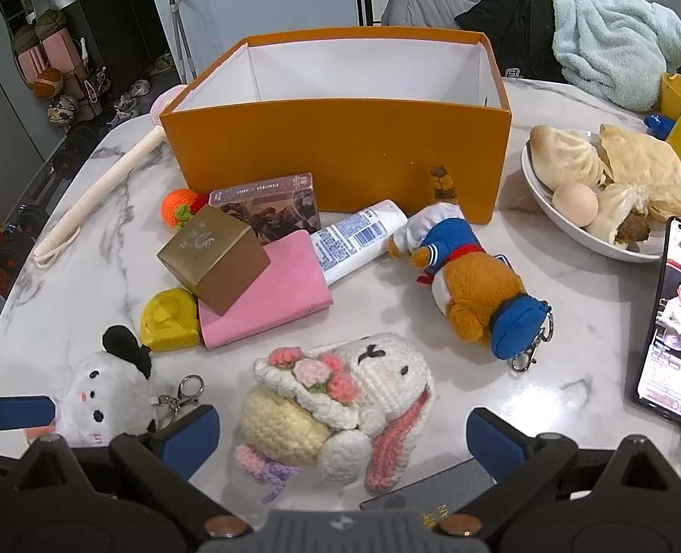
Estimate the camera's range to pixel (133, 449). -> Looks like 7.6 centimetres.
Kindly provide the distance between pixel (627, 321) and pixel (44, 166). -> approx 292.4 centimetres
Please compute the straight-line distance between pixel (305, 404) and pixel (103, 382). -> It comes to 12.1 centimetres.
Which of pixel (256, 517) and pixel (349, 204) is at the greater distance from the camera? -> Pixel (349, 204), it's more distant.
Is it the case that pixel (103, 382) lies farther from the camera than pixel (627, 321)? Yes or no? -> no
